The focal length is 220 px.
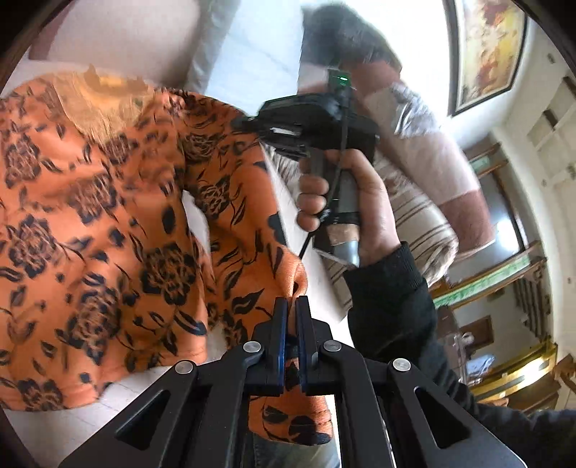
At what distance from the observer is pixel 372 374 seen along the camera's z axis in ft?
0.21

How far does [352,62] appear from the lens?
572 millimetres

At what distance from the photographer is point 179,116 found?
1.237ft

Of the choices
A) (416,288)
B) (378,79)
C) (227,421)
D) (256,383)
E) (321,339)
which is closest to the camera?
(227,421)

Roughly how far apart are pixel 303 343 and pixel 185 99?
541mm

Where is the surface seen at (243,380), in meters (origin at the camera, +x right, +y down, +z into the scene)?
(-0.015, 0.044, 0.061)

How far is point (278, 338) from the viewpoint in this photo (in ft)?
0.28

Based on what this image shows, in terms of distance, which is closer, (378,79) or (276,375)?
(276,375)

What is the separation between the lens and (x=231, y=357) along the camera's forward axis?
0.236 feet

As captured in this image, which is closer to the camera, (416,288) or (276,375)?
(276,375)

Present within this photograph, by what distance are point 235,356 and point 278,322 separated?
2.8cm

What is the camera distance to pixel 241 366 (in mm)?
67

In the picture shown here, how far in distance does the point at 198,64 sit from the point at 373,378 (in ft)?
1.82

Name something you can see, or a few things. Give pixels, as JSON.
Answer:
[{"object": "striped cushion", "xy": [413, 216]}]

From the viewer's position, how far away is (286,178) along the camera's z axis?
0.58 meters

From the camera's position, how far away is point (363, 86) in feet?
2.04

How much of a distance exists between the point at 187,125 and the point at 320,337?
1.548ft

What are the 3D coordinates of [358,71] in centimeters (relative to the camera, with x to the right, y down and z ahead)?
(24.3, -62.2, 59.4)
